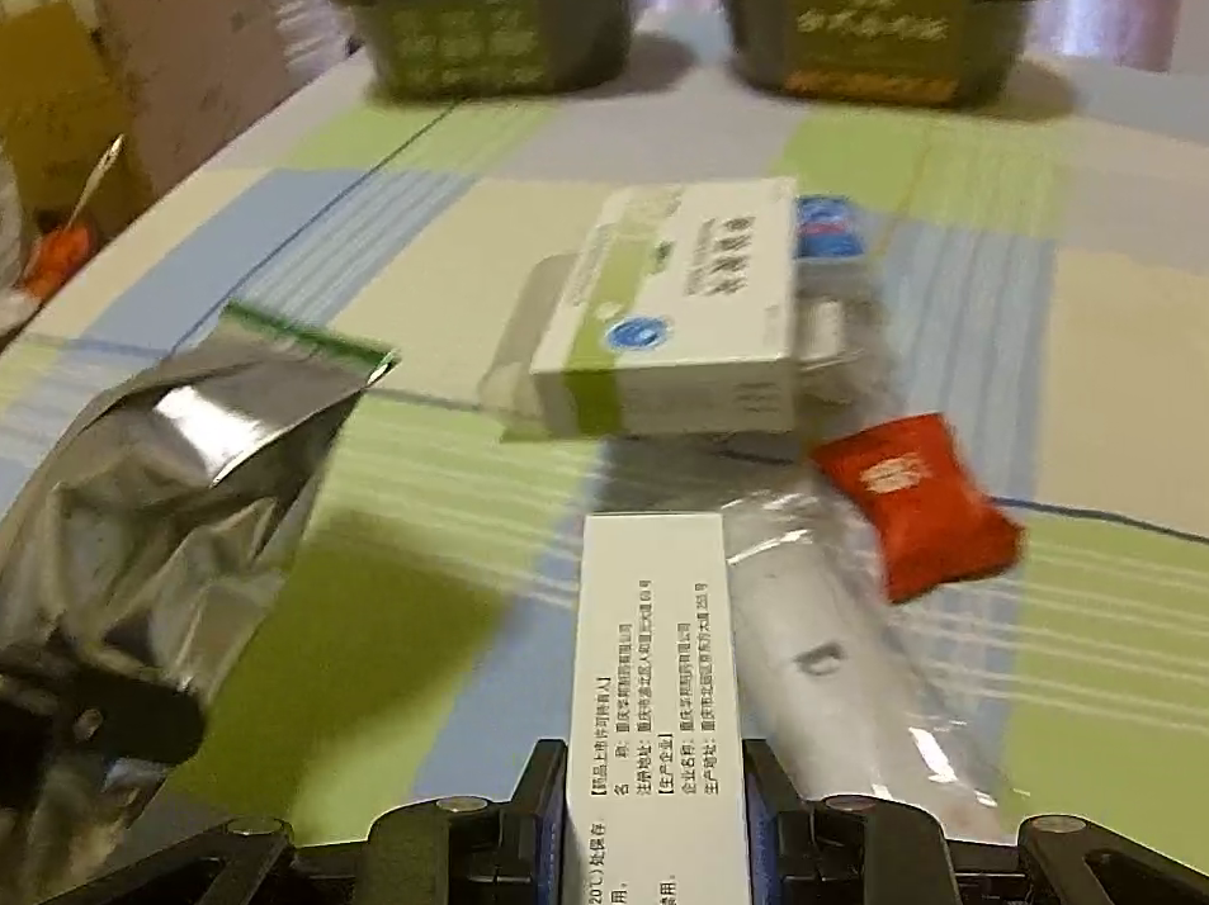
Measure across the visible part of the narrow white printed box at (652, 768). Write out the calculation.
Actual size ≈ 2.3 cm
Opposite edges: (567, 768), (744, 768)
Size in the image = 744 - 567 = 177 px
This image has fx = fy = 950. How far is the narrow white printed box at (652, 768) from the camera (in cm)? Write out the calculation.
Distance from the camera = focal length × actual size / size in the image = 950 × 2.3 / 177 = 12.3 cm
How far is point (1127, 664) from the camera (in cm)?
24.5
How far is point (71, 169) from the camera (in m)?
0.996
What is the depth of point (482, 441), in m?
0.332
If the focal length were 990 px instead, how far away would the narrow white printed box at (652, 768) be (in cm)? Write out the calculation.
Distance from the camera = focal length × actual size / size in the image = 990 × 2.3 / 177 = 12.9 cm
